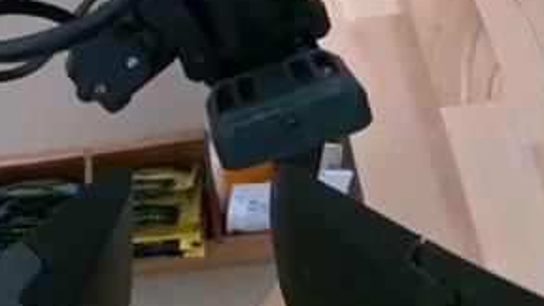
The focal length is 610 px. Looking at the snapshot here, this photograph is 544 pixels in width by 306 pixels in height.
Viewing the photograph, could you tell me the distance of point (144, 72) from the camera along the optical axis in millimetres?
261

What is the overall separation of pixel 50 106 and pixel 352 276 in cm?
41.5

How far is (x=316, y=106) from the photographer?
21.8 centimetres

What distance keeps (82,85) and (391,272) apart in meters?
0.217

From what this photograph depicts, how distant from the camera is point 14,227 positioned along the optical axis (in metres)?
0.352

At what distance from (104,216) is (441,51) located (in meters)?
0.407

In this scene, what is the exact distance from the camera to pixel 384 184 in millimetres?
421

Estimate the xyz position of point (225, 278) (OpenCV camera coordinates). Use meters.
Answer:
(-0.031, 0.079, 0.398)

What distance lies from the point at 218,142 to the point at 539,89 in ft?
0.972

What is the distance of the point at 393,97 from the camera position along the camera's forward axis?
44.3cm

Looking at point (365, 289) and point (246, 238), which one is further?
point (246, 238)

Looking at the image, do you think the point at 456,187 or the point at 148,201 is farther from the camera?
the point at 456,187

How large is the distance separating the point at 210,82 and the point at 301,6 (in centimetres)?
4.9

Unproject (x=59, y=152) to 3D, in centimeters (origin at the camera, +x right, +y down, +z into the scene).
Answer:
(-13.8, 0.0, 38.2)

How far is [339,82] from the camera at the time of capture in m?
0.219

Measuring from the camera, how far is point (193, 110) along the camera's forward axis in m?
0.443

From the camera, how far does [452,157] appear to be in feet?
1.400

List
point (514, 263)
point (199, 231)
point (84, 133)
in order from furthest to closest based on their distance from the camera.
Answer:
point (84, 133)
point (514, 263)
point (199, 231)

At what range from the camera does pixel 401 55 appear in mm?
455

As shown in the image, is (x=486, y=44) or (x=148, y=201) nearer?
(x=148, y=201)

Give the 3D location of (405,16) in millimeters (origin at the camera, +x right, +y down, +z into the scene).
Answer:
(95, -101, 468)

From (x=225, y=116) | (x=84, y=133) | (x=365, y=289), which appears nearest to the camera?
(x=365, y=289)

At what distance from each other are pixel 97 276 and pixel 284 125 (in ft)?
0.505
